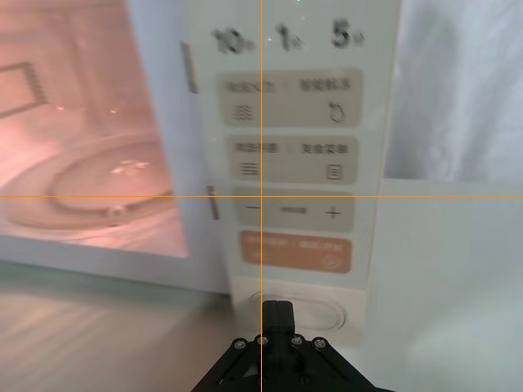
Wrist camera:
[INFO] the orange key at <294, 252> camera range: 6.6 in
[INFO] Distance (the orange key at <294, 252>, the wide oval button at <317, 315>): 1.9 in
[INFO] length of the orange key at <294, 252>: 2.3 in
